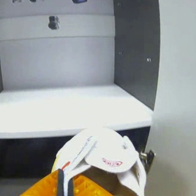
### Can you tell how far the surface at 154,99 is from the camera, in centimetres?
35.6cm, roughly.

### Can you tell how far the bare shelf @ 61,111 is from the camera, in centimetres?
35.6cm, roughly.

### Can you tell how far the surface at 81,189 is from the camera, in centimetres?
11.3cm, roughly.

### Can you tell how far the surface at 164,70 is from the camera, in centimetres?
30.2cm, roughly.

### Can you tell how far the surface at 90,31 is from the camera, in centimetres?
51.5cm, roughly.

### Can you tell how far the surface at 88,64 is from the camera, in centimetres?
55.0cm, roughly.

